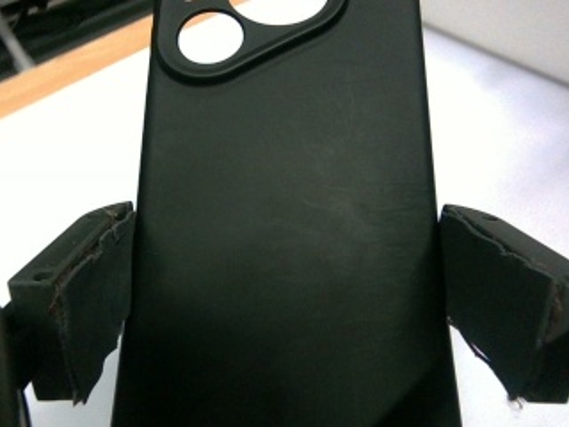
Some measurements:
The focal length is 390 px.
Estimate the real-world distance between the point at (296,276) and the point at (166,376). 40mm.
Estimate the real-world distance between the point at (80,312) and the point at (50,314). 7mm.
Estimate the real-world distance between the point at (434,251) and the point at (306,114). 51mm.
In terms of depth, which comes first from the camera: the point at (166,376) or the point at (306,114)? The point at (166,376).
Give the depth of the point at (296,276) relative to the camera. 97mm.
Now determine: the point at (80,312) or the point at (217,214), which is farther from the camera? The point at (217,214).
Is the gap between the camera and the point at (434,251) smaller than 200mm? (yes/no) Yes.
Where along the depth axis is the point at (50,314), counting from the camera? 63mm.
